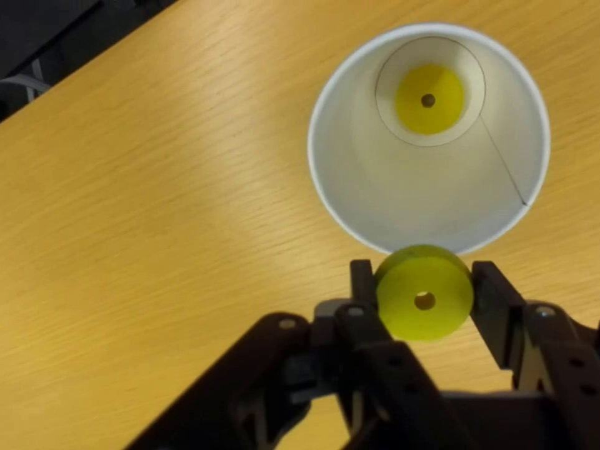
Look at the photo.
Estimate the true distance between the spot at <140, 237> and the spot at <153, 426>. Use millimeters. About 302 millimeters
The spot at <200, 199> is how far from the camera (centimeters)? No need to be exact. About 34 centimeters
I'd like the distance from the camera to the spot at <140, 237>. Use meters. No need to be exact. About 0.37 meters
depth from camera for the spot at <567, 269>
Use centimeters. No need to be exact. About 29 centimeters
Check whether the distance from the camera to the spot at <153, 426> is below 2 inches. No
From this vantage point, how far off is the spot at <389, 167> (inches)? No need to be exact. About 10 inches
